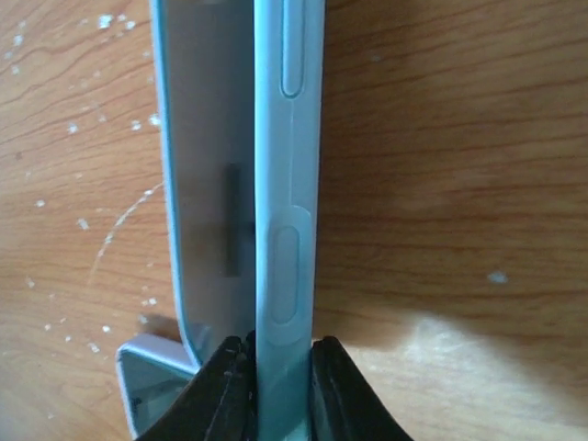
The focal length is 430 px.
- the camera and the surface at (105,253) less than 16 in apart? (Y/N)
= Y
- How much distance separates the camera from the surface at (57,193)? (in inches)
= 8.4
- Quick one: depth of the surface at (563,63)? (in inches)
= 2.9
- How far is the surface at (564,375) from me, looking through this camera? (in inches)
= 3.5
